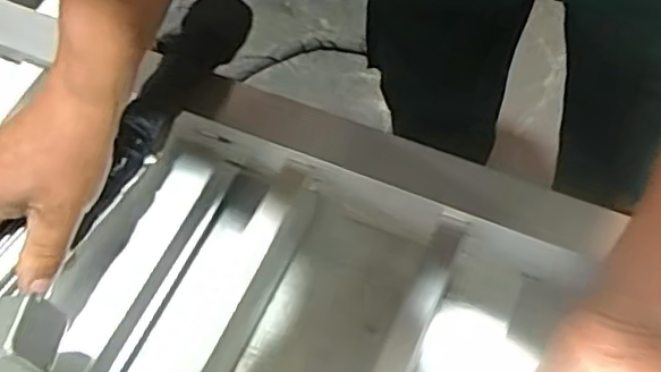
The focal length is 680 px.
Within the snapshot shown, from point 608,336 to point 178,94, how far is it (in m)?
0.34

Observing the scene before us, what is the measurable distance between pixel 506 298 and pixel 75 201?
298 mm

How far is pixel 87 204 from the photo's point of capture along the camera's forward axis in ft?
1.37

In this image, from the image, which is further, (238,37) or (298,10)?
(298,10)

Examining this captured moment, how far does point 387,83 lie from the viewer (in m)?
0.85

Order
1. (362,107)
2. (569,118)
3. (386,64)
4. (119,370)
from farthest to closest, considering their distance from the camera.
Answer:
(362,107) → (386,64) → (569,118) → (119,370)

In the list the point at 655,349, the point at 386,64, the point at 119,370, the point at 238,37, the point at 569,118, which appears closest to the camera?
the point at 655,349

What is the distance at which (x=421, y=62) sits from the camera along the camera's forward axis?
0.77 metres

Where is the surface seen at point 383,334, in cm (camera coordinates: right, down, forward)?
(4.1, 10.8, 49.6)

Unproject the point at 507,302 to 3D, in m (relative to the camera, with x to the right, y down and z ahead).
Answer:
(0.131, 0.085, 0.490)

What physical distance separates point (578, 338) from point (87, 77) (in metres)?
0.31

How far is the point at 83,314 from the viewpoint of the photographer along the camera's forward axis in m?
0.47

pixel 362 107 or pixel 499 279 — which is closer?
pixel 499 279

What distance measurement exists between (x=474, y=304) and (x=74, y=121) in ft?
0.98

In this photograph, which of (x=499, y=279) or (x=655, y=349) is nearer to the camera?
(x=655, y=349)

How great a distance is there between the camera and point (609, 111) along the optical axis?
623mm

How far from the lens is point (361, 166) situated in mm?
656

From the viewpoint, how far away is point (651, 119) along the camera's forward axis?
585mm

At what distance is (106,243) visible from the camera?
1.571ft

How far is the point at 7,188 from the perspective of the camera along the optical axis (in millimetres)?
395

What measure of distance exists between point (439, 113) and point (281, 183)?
0.42 m

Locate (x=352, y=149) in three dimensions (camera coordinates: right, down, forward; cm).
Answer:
(2.3, -3.6, 65.7)

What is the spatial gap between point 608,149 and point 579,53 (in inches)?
3.86
